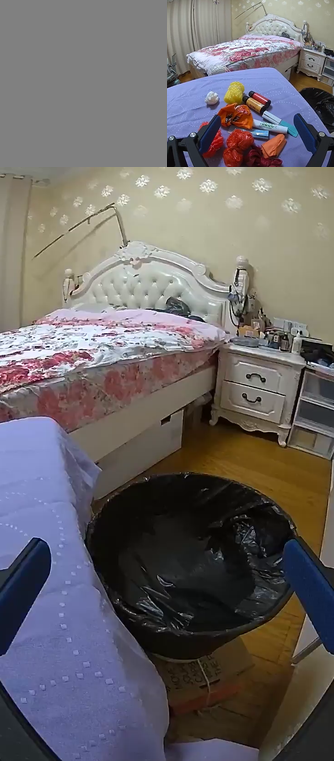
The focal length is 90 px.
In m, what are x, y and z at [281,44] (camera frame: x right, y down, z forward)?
(0.438, -0.573, 1.173)

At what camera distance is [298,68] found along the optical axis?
65.73 inches

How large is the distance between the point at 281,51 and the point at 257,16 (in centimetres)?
207.4

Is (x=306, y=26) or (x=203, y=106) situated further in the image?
(x=306, y=26)

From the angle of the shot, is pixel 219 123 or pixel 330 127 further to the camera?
pixel 330 127

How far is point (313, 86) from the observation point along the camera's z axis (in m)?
1.305

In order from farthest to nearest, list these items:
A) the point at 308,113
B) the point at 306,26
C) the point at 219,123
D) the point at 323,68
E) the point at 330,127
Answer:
the point at 306,26 > the point at 323,68 > the point at 330,127 > the point at 308,113 > the point at 219,123

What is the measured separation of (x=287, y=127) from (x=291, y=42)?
1.567 m

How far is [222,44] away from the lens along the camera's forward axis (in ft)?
5.111

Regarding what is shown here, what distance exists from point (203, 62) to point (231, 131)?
676 millimetres

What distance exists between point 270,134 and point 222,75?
0.339 m

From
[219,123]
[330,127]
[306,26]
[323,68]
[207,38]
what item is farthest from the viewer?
[207,38]

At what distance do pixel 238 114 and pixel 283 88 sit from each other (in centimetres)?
18.4

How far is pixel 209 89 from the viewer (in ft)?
1.077

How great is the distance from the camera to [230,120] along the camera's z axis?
179mm

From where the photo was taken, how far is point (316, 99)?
1.321 feet

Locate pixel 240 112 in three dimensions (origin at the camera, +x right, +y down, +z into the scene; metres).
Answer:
(-0.021, 0.061, 0.183)

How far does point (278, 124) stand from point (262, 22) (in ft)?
8.952

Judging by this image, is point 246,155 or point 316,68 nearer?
point 246,155

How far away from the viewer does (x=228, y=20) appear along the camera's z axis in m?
2.552

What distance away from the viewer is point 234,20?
270.4 cm

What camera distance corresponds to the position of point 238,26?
2885 millimetres

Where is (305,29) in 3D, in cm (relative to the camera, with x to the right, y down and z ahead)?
(117.2, -122.5, 143.3)
